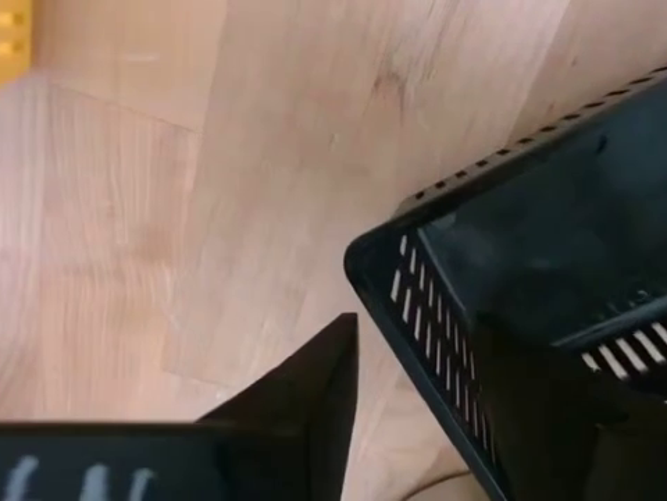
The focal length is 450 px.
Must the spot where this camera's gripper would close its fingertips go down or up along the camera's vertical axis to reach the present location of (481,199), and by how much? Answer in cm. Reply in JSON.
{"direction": "up", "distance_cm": 3.6}

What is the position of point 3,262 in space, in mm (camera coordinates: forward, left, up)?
(171, 118, -4)

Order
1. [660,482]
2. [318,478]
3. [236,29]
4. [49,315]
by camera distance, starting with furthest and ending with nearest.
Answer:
[49,315]
[236,29]
[318,478]
[660,482]

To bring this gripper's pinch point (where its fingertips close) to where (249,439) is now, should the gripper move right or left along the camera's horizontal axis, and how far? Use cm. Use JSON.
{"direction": "left", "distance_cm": 2.7}

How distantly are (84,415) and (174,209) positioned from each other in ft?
0.361

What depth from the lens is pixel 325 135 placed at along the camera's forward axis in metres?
0.142

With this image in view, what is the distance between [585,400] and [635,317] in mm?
121

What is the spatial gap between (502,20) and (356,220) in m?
0.075

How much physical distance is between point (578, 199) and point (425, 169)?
0.052 meters

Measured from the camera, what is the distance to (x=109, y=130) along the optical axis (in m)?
0.147

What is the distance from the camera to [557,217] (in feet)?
0.474

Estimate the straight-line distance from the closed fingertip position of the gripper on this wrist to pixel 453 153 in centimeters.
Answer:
6.3

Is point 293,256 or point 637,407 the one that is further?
point 293,256

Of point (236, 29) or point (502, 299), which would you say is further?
point (502, 299)

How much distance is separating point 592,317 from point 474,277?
4.8 cm

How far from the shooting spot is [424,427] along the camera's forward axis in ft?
0.632

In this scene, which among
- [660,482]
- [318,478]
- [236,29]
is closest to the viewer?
[660,482]

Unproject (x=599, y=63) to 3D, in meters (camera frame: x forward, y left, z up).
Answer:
(0.126, -0.079, 0.056)

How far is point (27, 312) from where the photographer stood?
0.180 m

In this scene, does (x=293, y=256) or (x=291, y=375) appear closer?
(x=291, y=375)

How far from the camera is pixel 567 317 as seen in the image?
159 millimetres

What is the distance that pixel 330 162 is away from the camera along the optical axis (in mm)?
146

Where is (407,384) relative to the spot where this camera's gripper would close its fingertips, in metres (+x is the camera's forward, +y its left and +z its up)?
(0.075, -0.011, -0.036)

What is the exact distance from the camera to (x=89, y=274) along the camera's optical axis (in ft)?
0.560

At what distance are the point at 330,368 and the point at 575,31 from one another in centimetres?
11.9

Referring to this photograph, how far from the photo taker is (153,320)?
17.8 cm

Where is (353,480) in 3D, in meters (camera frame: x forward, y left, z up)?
(0.209, -0.010, -0.108)
